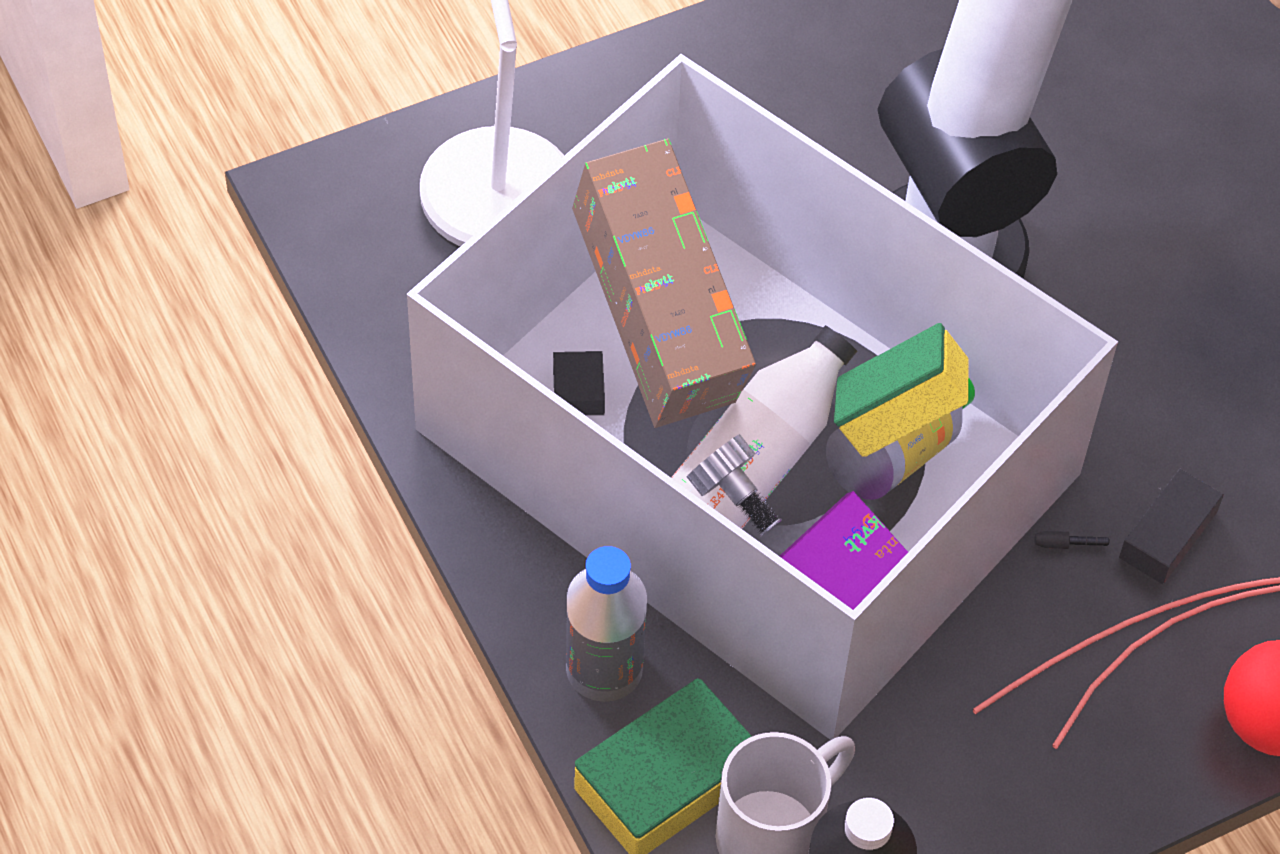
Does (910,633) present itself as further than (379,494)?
No

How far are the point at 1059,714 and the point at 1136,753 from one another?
6.0 centimetres

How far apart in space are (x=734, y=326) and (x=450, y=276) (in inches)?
8.57

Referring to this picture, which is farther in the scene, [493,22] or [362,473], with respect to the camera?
[493,22]

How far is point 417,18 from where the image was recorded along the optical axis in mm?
3433

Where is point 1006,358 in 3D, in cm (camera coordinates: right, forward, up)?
(26.9, 210.2, 5.0)

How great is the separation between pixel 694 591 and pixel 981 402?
0.30 m

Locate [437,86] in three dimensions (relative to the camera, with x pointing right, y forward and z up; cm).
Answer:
(-23.9, 337.4, 40.2)

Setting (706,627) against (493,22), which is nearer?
(706,627)

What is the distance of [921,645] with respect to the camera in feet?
6.75

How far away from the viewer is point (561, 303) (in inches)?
87.27

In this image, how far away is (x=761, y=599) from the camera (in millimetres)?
1944

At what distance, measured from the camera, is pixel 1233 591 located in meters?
2.09

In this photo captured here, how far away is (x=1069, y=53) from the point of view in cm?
238.0

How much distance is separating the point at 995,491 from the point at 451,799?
40.69 inches

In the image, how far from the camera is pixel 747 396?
203.0cm

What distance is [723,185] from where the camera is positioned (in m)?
2.21
